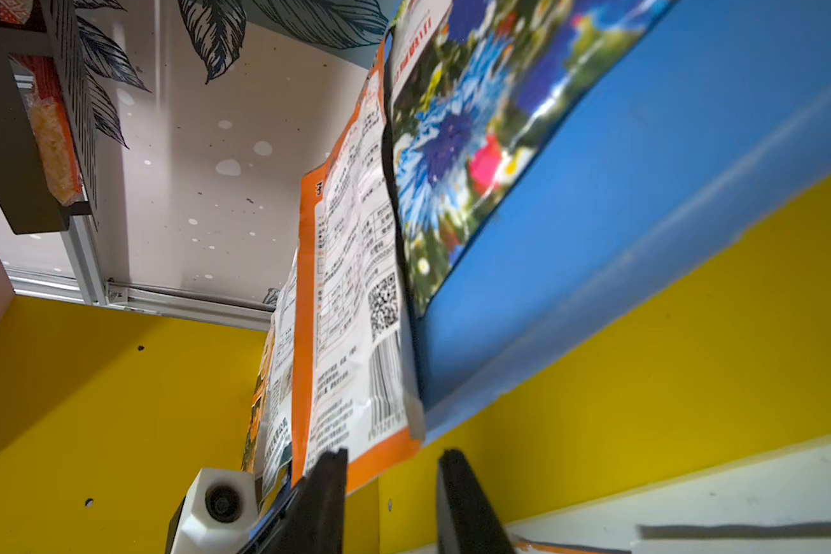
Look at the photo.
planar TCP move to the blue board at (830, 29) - right by 0.04 m, up by 0.09 m
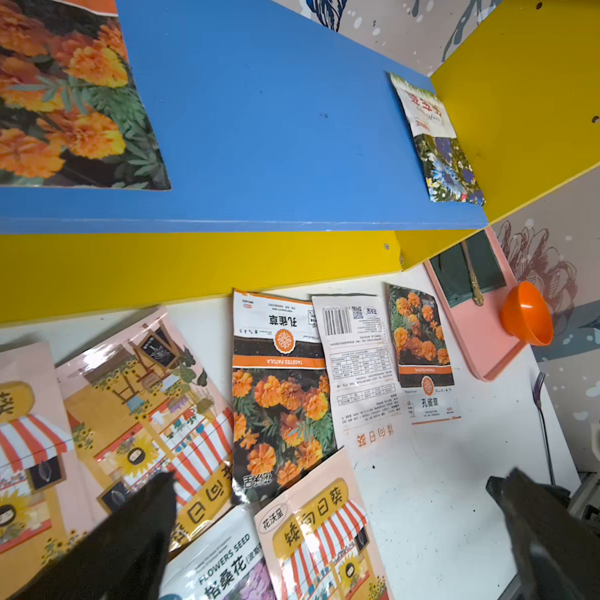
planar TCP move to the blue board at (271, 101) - left by 0.05 m, up by 0.09 m
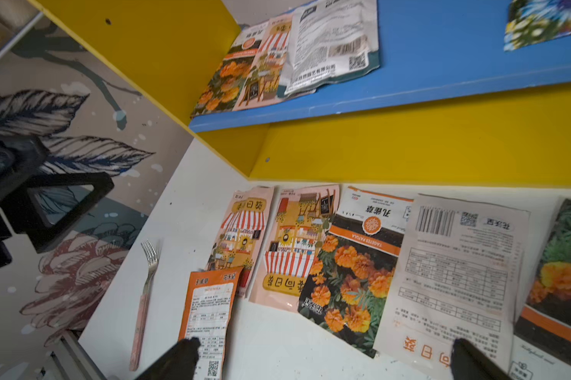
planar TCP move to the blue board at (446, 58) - right by 0.10 m, up by 0.09 m
